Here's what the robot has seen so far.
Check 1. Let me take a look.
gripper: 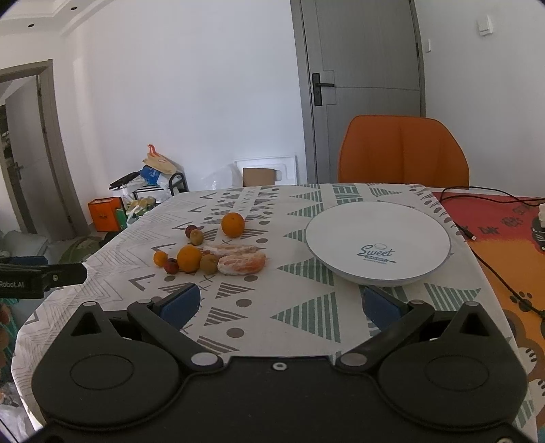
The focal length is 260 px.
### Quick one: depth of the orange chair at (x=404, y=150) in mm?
796 mm, roughly.

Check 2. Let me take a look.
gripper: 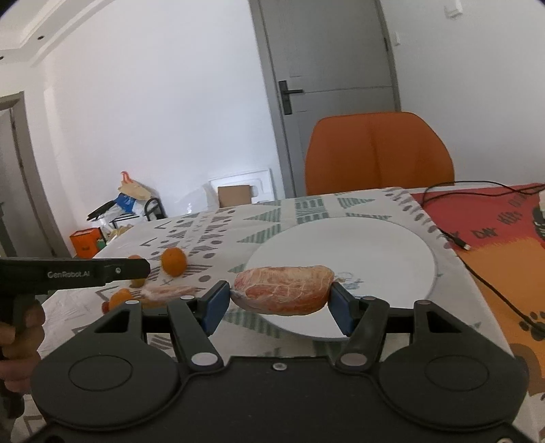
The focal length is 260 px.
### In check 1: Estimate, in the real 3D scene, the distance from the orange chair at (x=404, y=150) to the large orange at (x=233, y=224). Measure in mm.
They're about 688 mm apart.

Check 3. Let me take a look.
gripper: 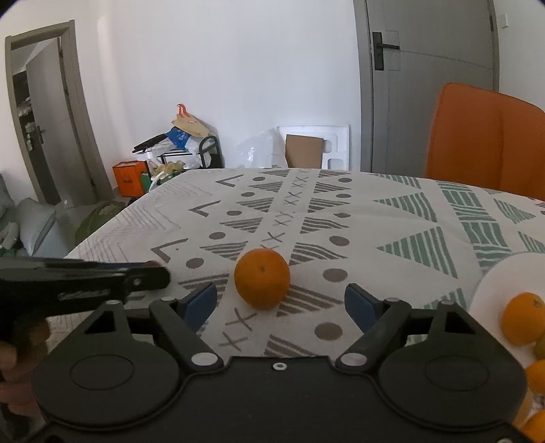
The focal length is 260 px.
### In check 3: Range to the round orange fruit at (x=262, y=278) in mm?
Roughly 172 mm.

